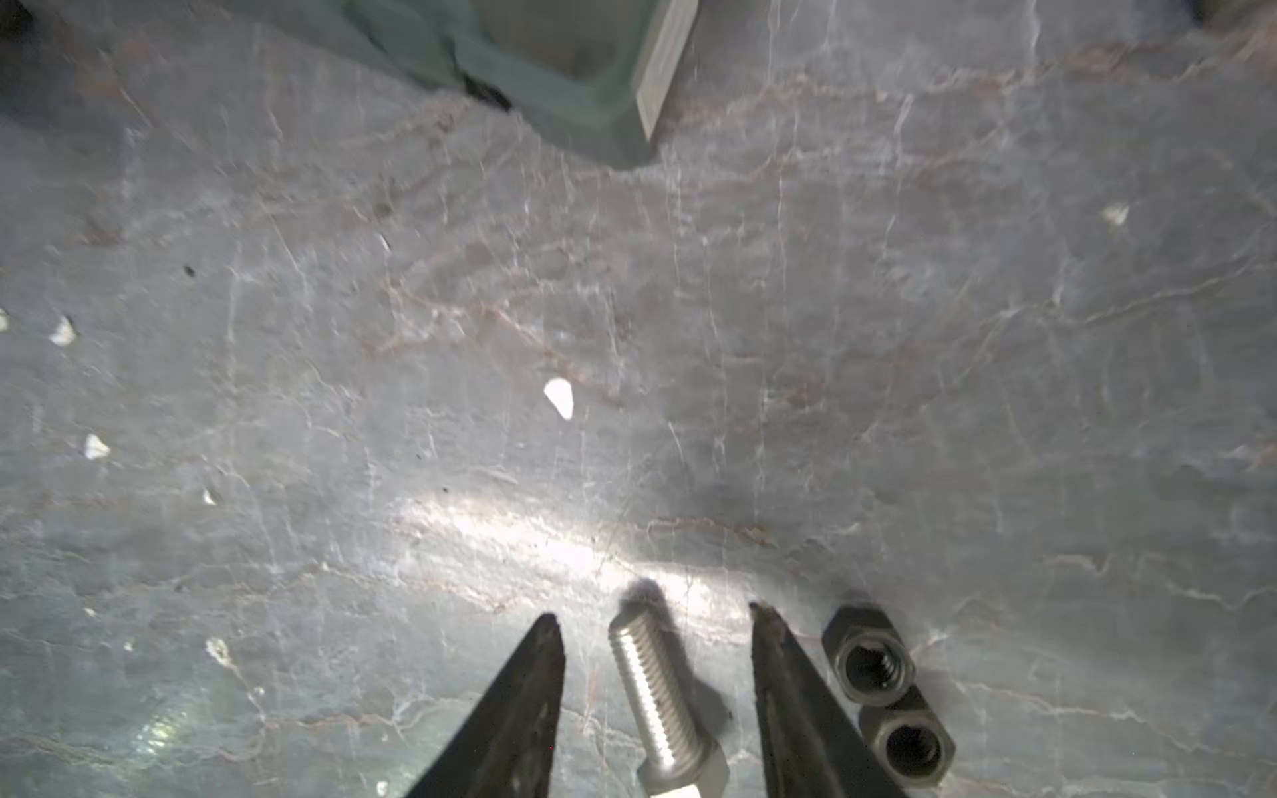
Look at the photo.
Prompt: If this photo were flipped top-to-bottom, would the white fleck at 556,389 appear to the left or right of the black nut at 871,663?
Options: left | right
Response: left

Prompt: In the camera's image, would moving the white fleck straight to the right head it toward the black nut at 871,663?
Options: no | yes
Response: yes

